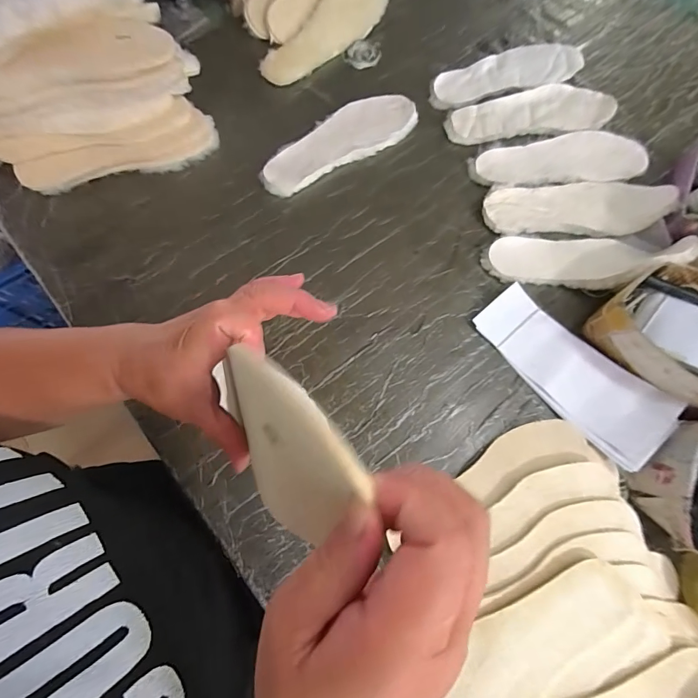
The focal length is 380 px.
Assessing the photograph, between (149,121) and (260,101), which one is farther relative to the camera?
(260,101)

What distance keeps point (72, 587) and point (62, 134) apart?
612 millimetres

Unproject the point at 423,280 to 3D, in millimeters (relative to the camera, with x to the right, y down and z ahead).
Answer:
(111, -103, 574)

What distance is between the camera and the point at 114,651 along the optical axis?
0.656 feet

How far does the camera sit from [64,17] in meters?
0.466

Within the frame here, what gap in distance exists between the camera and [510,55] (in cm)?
68.2

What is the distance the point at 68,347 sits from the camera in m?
0.284

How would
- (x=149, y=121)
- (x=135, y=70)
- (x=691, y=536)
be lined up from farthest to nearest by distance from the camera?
(x=149, y=121) > (x=135, y=70) > (x=691, y=536)

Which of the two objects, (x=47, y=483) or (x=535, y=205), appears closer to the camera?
(x=47, y=483)

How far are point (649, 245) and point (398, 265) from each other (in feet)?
1.242

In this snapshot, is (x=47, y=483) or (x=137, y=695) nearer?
(x=137, y=695)

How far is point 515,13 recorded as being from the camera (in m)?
0.720

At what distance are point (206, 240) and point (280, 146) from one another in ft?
0.649

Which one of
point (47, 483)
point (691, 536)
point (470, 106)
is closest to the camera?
point (47, 483)

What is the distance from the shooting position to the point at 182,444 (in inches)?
19.02

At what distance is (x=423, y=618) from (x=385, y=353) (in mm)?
430

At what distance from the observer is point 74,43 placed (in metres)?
0.484

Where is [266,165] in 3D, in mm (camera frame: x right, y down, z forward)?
(-130, -287, 602)

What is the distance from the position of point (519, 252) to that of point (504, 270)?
34 mm

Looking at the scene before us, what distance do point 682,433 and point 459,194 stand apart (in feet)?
1.449

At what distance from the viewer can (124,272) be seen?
55.7cm

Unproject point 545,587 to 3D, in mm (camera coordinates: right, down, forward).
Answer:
(207, 251, 404)

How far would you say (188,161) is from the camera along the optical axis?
609mm
